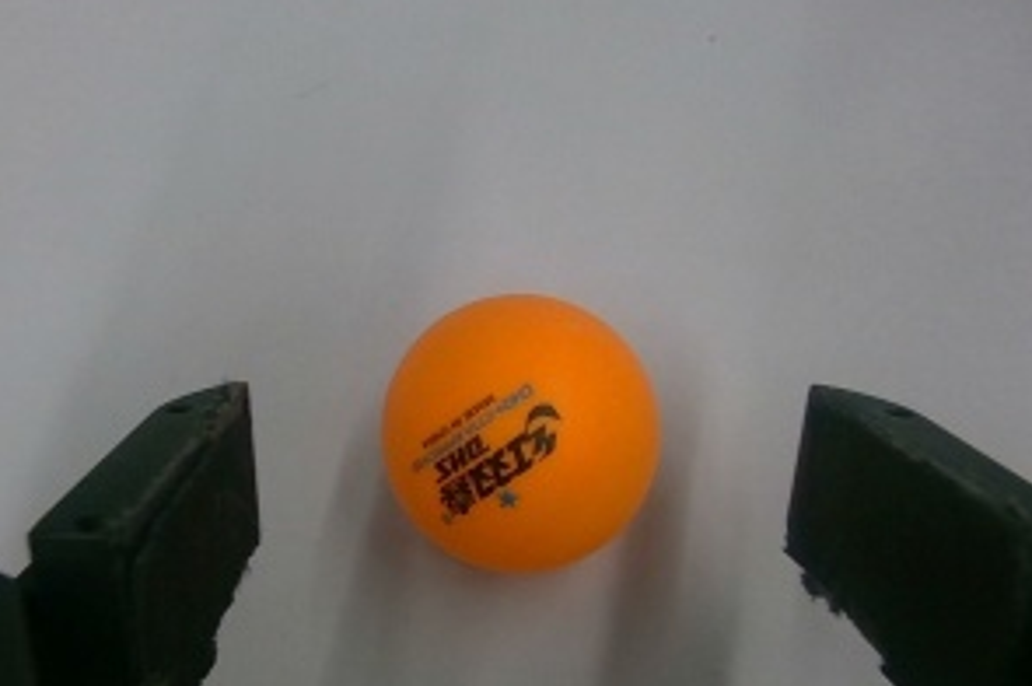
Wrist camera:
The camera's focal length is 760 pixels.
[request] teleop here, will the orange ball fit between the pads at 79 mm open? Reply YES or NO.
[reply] YES.
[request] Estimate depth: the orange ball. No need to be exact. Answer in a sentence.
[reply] The depth is 97 mm.
